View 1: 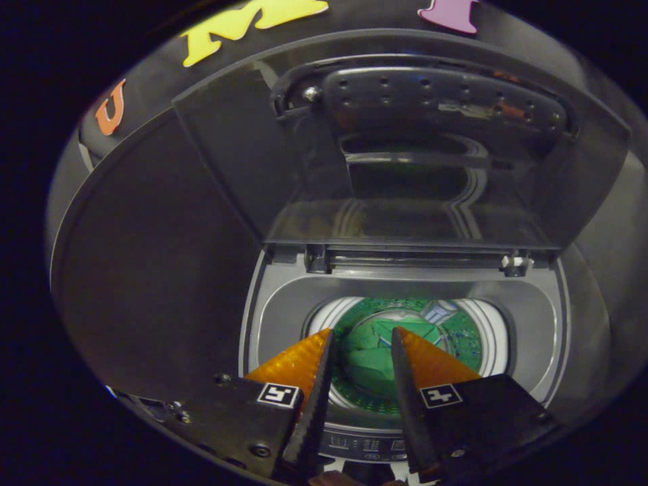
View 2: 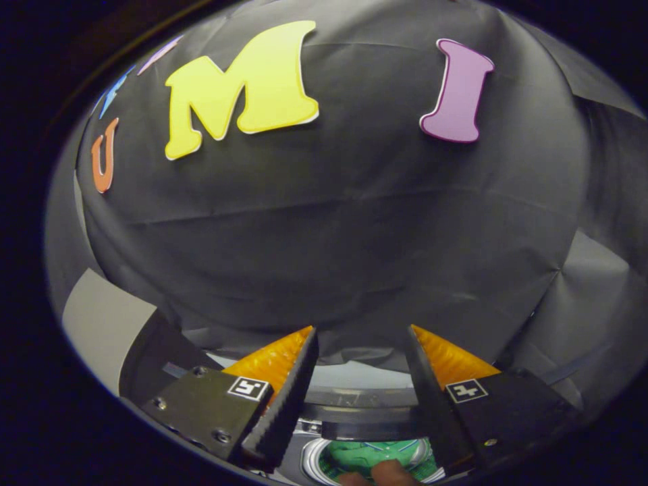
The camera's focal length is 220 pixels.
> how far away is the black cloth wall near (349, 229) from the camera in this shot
Looks like 47.1 cm.
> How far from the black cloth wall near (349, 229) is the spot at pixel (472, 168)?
Straight line: 31.8 cm.
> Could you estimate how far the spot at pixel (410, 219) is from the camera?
Looks like 44.9 cm.
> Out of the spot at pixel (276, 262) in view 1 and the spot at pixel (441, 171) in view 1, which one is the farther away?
That would be the spot at pixel (276, 262) in view 1.
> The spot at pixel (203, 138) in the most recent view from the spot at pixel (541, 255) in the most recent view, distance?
About 80.9 cm.
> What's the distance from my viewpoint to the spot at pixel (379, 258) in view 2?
I'd estimate 52.3 cm.
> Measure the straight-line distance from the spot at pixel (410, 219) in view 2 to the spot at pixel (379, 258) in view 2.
Roughly 13.9 cm in a straight line.
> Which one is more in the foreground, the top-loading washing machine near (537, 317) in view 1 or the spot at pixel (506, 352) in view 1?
The top-loading washing machine near (537, 317) in view 1 is nearer the lens.
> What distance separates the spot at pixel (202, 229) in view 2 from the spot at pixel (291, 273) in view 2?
27.4 cm
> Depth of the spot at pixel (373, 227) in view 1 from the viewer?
I'd say 18.3 cm.
